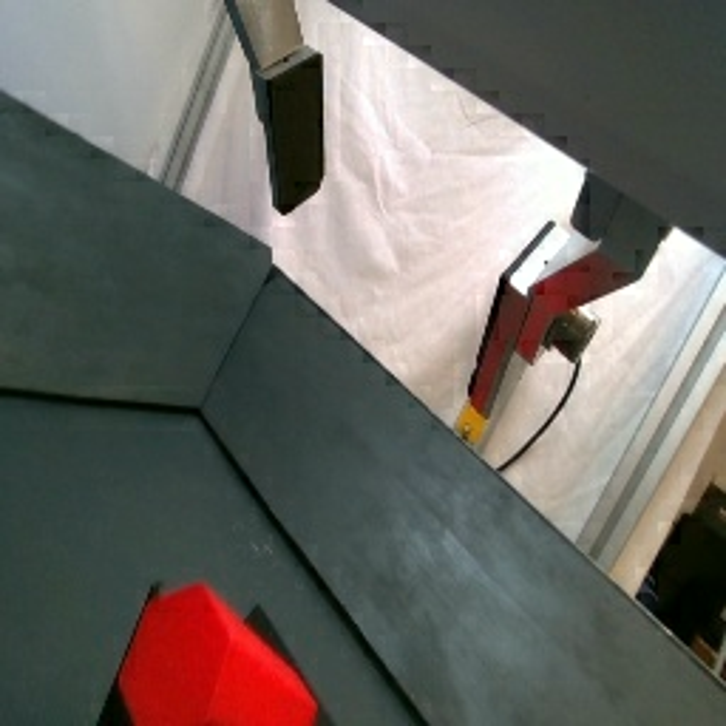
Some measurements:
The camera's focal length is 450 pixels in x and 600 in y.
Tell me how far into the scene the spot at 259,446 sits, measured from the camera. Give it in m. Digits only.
0.51
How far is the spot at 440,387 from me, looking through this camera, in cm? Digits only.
63
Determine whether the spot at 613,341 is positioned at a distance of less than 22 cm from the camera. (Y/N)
N.
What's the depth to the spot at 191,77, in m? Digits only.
0.96
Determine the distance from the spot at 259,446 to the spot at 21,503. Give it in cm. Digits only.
24
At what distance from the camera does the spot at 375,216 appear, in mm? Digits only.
754
